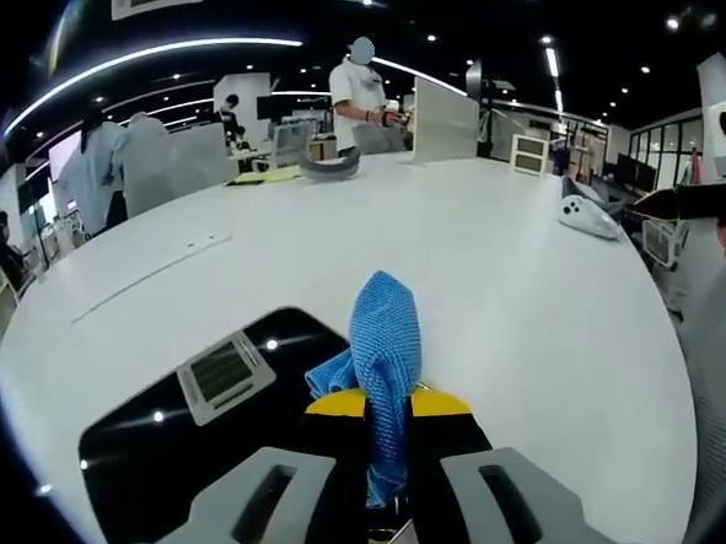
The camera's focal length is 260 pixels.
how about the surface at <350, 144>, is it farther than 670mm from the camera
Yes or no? Yes
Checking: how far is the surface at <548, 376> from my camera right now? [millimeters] 129
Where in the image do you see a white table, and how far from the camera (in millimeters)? <525, 294>, 208mm
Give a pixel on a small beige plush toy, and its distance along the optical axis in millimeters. Not in this picture
